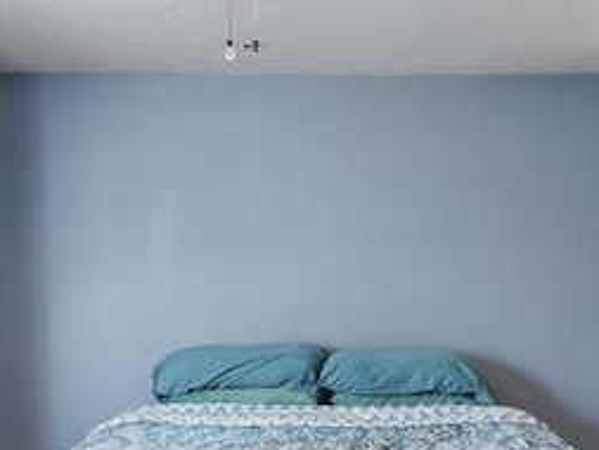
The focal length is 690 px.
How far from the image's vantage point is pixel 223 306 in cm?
349

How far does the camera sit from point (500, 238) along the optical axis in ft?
11.5

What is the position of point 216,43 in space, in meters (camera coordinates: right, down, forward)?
(-0.37, -0.77, 3.21)

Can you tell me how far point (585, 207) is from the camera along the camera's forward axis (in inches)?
139

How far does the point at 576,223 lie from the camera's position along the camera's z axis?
351 cm

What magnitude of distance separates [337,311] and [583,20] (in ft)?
5.44

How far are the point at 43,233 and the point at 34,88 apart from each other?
73 cm

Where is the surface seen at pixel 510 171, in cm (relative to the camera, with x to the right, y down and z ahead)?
(106, -25, 356)

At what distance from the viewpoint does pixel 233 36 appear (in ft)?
10.1

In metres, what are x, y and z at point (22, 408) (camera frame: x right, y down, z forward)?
(-1.42, 0.95, 3.42)

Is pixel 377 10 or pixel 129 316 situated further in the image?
pixel 129 316

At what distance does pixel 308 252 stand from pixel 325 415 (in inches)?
39.7

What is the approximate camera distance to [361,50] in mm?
3279

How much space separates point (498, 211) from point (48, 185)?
90.0 inches

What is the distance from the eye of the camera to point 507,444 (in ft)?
7.51

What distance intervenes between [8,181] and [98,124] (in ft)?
1.78

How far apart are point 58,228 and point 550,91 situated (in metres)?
2.58

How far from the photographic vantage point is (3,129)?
3624 millimetres

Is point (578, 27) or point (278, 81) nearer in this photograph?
point (578, 27)

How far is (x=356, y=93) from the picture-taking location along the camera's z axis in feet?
11.9
